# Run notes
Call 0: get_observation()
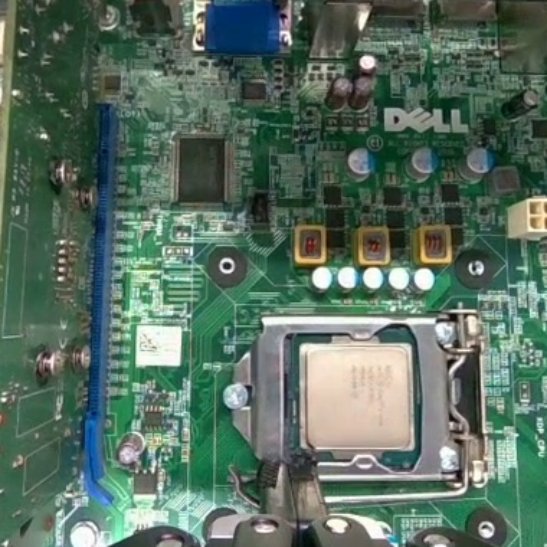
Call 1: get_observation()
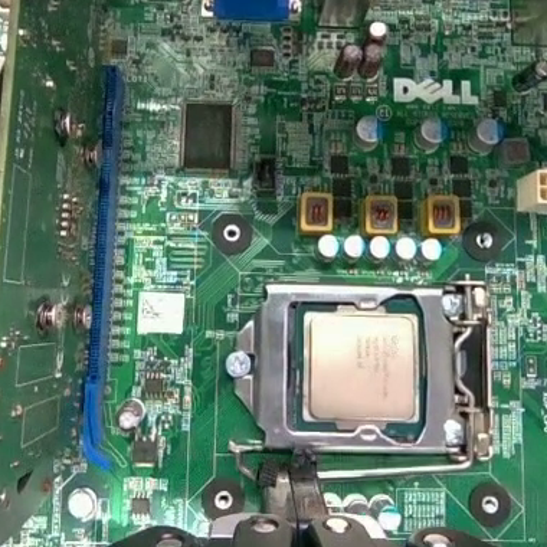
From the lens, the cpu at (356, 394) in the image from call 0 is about 0.16 m away.
